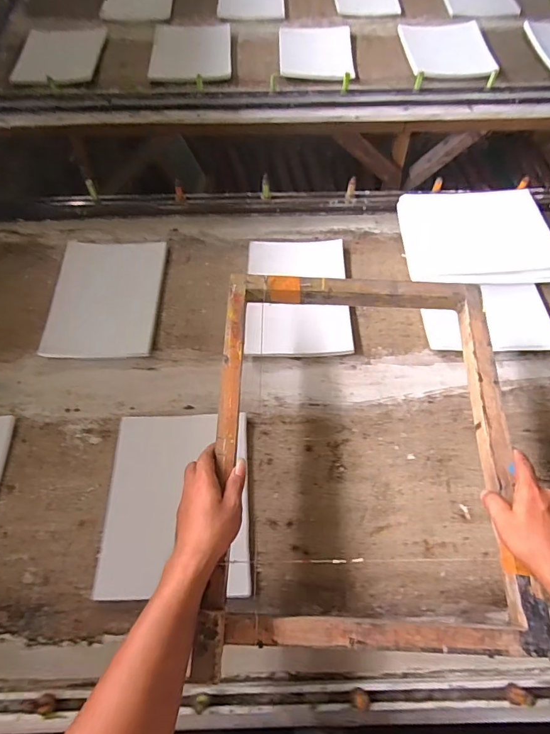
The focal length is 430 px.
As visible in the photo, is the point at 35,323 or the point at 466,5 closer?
the point at 35,323

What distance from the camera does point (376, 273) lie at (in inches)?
34.53

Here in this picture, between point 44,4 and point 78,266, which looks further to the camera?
point 44,4

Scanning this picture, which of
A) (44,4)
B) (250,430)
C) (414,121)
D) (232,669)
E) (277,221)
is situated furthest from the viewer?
(44,4)

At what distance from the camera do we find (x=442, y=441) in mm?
715

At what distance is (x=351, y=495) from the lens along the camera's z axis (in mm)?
672

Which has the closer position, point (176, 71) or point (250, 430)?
point (250, 430)

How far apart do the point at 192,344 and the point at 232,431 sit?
264mm

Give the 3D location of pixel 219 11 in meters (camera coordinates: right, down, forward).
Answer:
(-0.161, -1.024, 1.225)

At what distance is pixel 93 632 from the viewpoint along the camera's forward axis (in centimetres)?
58.3

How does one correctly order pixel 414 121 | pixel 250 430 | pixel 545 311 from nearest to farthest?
pixel 250 430 → pixel 545 311 → pixel 414 121

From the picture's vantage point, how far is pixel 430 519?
65.8 cm

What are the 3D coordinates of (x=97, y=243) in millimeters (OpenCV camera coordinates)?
(-370, -259, 891)

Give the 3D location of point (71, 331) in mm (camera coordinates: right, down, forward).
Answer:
(-365, -65, 770)

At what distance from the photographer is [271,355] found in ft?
2.541

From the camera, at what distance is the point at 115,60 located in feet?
3.624

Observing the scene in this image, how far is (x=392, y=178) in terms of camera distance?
1.262m

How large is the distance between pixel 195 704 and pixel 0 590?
0.311 meters

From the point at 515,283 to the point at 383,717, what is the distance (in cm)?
72.5

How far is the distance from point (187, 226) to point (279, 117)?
1.278 feet

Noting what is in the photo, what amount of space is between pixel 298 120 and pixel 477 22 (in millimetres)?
620

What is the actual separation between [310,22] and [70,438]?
51.21 inches

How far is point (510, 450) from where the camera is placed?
22.54 inches
